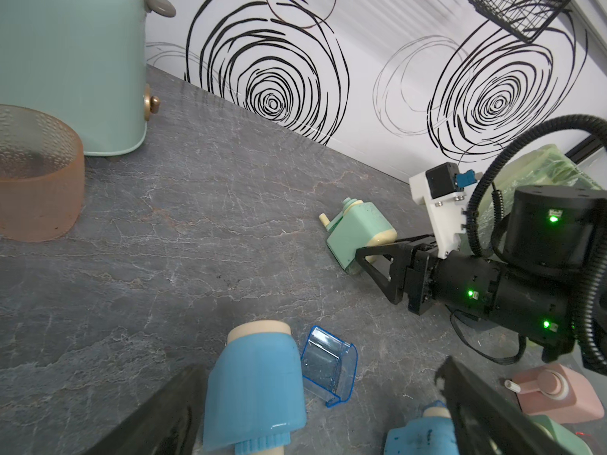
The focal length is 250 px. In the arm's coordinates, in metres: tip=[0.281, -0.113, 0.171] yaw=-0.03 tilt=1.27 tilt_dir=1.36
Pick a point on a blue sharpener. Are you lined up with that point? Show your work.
Blue sharpener: at (254, 378)
Spot straight below the gripper: (248, 414)
Error right in the image ≈ 0.000 m
Error up in the image ≈ 0.018 m
Image right, in the arm's axes = (cos(yaw), sin(yaw)) = (cos(-0.03), sin(-0.03)) = (1.000, -0.030)
Image up, in the arm's axes = (-sin(yaw), cos(yaw)) = (0.030, 1.000)
Move = error right × image right + error up × image up = 0.000 × (1.000, -0.030) + 0.018 × (0.030, 1.000) = (0.001, 0.018) m
Target = tip + move = (0.281, -0.113) + (0.001, 0.018) = (0.282, -0.095) m
Distance to move = √(0.001² + 0.018²) = 0.018 m
Lined up (within 0.02 m)? 0.018 < 0.02, so yes
